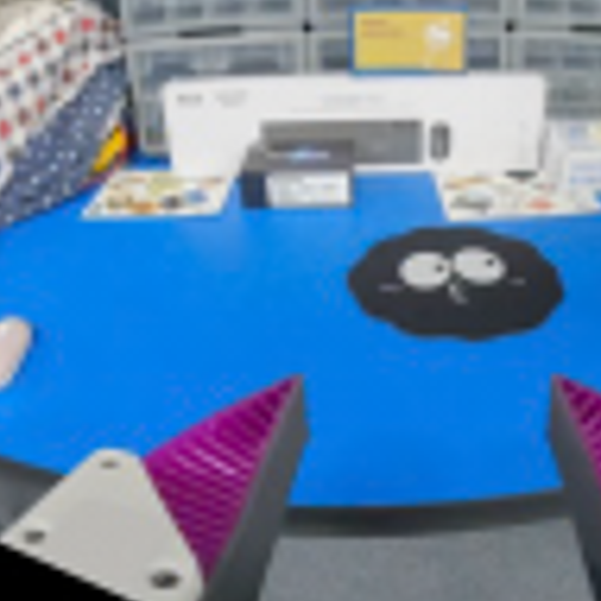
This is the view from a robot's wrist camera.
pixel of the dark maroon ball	No dark maroon ball visible
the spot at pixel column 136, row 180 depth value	0.815 metres
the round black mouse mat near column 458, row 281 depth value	0.547 metres
